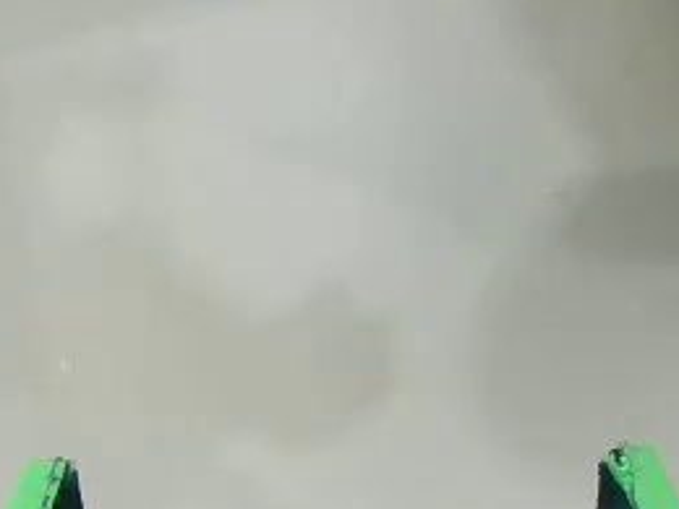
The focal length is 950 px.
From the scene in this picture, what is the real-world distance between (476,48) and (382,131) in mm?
40

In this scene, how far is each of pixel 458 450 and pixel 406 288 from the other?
5.9 centimetres

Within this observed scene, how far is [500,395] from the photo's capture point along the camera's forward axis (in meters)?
0.31

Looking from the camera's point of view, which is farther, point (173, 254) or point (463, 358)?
point (463, 358)

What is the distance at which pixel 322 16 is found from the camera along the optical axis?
0.914 feet

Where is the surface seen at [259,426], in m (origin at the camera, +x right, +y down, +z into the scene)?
(-0.025, 0.055, 0.297)

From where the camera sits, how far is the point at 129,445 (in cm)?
29.1

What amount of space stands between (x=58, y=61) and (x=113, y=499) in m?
0.14

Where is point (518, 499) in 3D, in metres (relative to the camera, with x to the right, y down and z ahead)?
(0.062, 0.086, 0.318)

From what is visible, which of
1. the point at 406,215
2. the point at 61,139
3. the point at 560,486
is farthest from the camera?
the point at 560,486

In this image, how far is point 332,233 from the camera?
29.0 cm

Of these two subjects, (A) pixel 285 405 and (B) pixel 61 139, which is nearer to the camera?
(B) pixel 61 139

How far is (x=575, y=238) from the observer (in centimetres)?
30.5

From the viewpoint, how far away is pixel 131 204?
27.8 centimetres

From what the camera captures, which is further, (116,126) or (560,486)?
(560,486)

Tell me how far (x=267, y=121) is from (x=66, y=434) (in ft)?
0.38

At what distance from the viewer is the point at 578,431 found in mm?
318

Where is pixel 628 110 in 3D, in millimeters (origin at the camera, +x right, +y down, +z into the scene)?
(96, -47, 301)

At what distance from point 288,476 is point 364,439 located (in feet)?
0.09

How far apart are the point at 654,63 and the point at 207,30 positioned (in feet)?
0.48

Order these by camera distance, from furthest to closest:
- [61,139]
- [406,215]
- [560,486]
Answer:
[560,486]
[406,215]
[61,139]

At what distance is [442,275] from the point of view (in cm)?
29.9

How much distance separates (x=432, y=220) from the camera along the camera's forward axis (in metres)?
0.29
